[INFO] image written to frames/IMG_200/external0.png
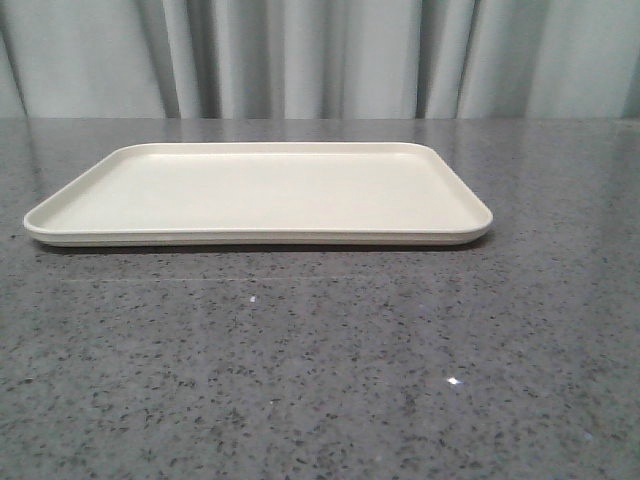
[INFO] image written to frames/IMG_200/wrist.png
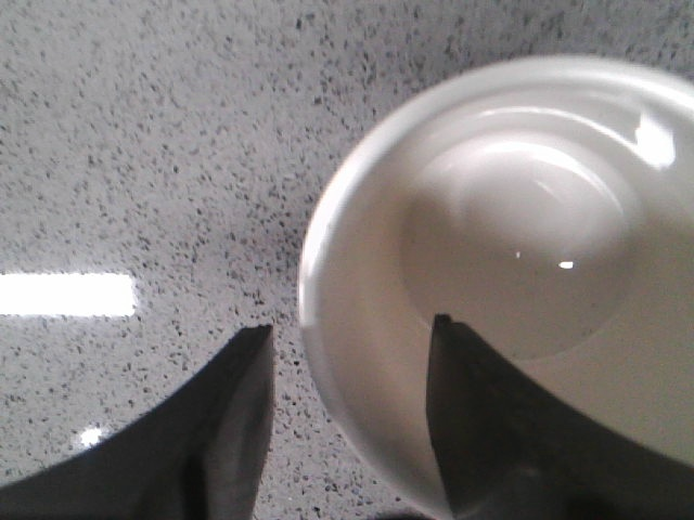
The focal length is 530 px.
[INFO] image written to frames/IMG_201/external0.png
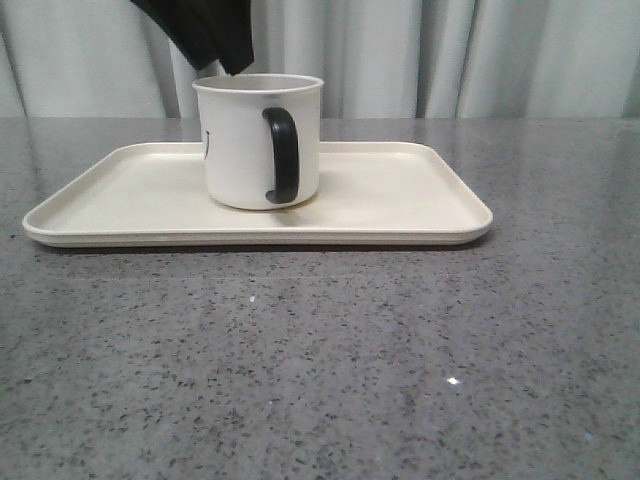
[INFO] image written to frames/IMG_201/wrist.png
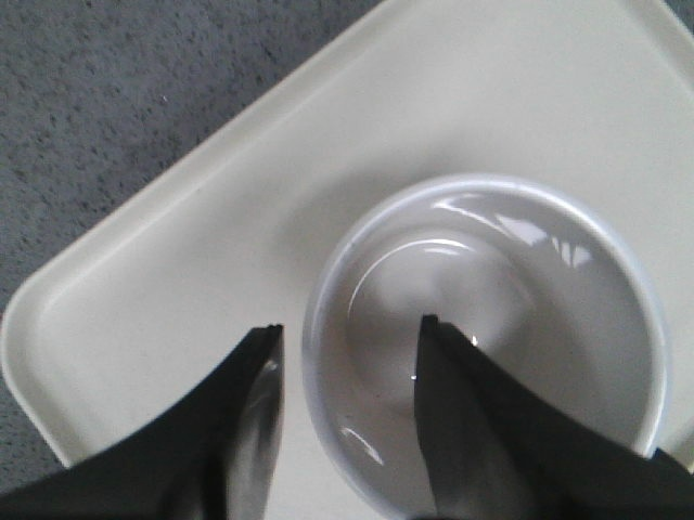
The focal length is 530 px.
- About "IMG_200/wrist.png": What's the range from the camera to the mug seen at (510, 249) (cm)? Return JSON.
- {"estimate_cm": 18.2}
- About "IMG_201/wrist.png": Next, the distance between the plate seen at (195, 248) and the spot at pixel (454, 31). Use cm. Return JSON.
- {"estimate_cm": 14.6}
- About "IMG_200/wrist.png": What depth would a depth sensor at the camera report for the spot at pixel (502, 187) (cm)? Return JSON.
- {"estimate_cm": 18.0}
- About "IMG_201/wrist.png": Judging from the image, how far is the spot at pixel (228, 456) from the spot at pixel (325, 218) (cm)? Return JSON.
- {"estimate_cm": 15.5}
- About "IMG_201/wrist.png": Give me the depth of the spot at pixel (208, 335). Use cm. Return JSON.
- {"estimate_cm": 22.3}
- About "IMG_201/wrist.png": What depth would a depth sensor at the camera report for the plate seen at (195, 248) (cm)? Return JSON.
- {"estimate_cm": 22.6}
